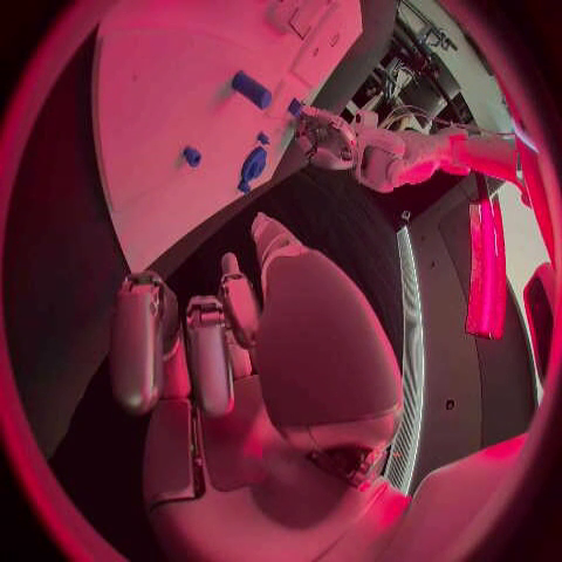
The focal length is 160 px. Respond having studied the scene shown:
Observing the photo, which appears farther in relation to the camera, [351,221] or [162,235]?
[351,221]

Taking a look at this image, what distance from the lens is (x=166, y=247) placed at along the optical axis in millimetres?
203

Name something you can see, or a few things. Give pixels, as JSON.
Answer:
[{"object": "board", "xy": [141, 70]}]

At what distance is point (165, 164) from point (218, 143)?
0.071 metres

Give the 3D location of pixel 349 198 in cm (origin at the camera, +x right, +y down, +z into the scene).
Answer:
(82.5, -75.0, 159.1)

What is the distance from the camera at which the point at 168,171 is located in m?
0.112

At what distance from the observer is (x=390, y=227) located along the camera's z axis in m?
2.110

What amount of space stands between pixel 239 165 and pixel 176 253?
0.555 ft

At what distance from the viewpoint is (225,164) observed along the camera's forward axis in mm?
198

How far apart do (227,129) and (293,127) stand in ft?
0.712

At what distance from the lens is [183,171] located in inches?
5.21

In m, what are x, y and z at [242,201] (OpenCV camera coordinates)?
(-0.087, -0.163, 0.384)

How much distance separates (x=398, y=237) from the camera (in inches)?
84.29

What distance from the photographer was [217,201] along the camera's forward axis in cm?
25.6

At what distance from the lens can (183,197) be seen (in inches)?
6.53

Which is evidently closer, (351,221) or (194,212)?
(194,212)

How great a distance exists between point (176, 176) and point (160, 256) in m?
0.134

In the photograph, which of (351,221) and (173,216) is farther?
(351,221)
